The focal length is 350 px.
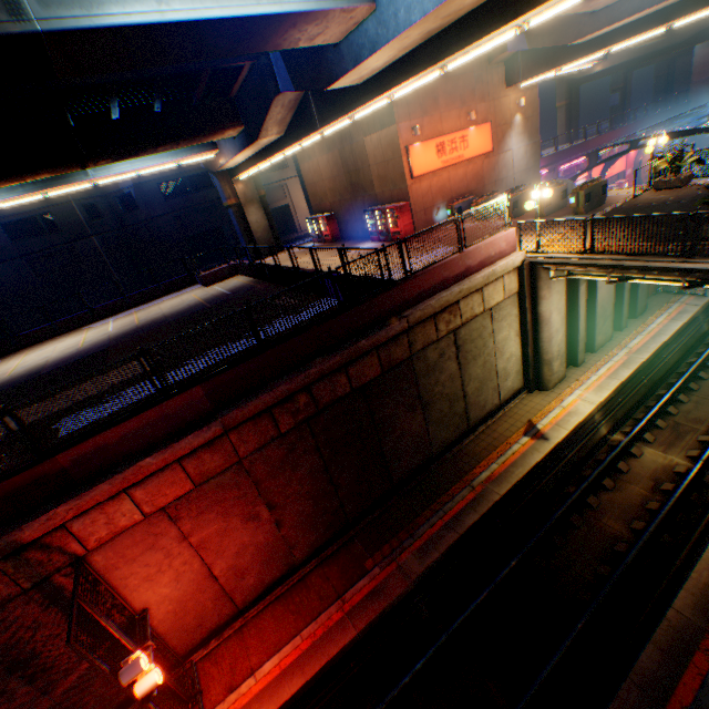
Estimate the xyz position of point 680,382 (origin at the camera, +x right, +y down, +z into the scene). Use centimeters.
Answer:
(1416, 123, 1539)

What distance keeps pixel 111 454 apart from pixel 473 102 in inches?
963

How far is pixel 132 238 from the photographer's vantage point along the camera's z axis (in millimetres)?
35594

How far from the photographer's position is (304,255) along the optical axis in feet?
85.8

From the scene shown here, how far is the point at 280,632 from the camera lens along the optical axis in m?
9.97

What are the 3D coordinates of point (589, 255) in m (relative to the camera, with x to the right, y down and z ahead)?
(7.59, -3.20, 11.43)

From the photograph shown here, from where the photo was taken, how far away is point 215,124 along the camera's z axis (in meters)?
17.0

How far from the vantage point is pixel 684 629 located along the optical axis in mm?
7793

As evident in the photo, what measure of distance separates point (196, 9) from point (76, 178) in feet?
55.6

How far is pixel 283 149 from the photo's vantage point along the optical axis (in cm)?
1853

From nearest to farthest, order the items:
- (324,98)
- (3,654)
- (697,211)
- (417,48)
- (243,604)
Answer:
(3,654), (697,211), (417,48), (243,604), (324,98)

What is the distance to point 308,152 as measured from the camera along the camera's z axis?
26062 millimetres

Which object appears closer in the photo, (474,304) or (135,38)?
(135,38)

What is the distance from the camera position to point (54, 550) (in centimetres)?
746

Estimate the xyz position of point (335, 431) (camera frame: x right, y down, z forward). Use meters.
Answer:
(-0.59, 2.34, 10.77)

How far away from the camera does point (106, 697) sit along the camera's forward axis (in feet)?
29.3

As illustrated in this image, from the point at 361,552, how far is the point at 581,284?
13.5 meters

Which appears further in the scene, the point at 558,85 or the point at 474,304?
the point at 558,85

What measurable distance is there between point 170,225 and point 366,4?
3255 cm

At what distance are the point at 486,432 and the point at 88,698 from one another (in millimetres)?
14247

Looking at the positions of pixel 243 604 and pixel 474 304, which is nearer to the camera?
pixel 243 604

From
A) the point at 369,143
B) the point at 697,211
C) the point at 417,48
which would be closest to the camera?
the point at 697,211

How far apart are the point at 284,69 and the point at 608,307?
17099 mm
